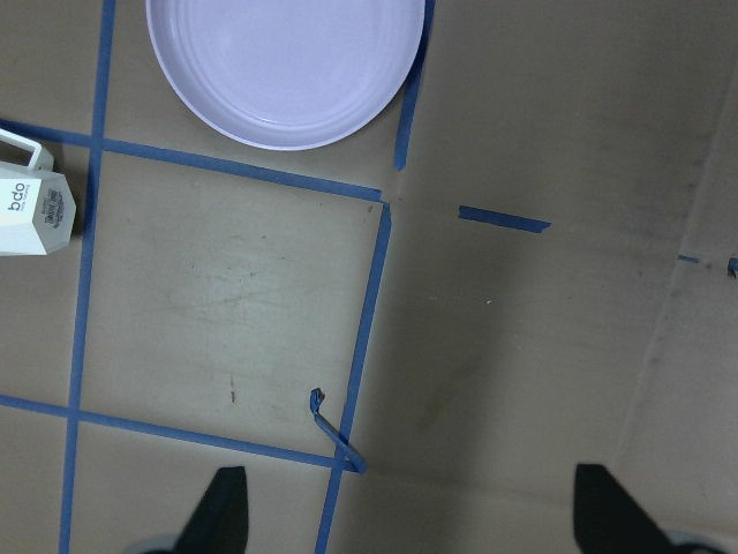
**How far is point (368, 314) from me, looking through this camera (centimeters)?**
45.0 cm

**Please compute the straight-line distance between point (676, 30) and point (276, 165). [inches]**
12.6 in

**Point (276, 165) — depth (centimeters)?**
42.7 cm

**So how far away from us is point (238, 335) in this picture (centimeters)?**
45.8 cm

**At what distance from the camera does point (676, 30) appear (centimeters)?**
39.8 cm

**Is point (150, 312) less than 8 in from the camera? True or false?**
false

